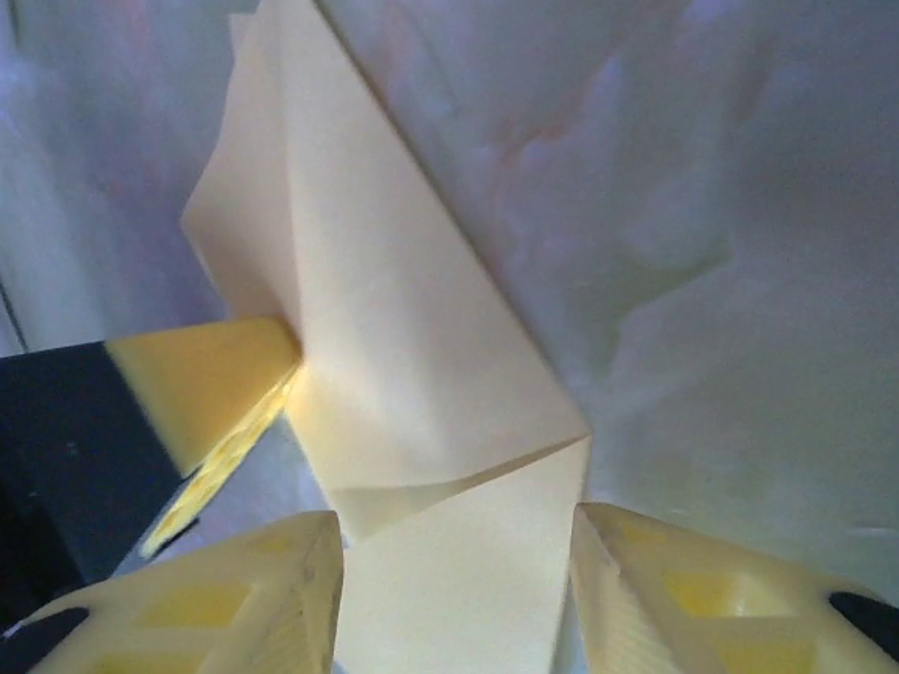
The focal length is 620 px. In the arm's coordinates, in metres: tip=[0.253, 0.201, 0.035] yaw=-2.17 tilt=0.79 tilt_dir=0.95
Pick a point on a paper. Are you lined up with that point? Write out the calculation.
Paper: at (443, 436)
Where the gripper would land if it went straight down: (550, 463)
Error right in the image: about -0.027 m
Error up in the image: about -0.009 m (measured in the arm's xy plane; from this camera angle, the point appears above the landing spot)
Image right, in the arm's axes = (cos(yaw), sin(yaw)) = (cos(-2.17), sin(-2.17)) = (-0.564, -0.826)
Image up, in the arm's axes = (-sin(yaw), cos(yaw)) = (0.826, -0.564)
Move = error right * image right + error up * image up = -0.027 * (-0.564, -0.826) + (-0.009) * (0.826, -0.564) = (0.008, 0.027) m
Target = tip + move = (0.253, 0.201) + (0.008, 0.027) = (0.261, 0.228) m
Distance to move = sqrt(0.008^2 + 0.027^2) = 0.028 m
Lined up (within 0.02 m)? 0.028 >= 0.02, so no
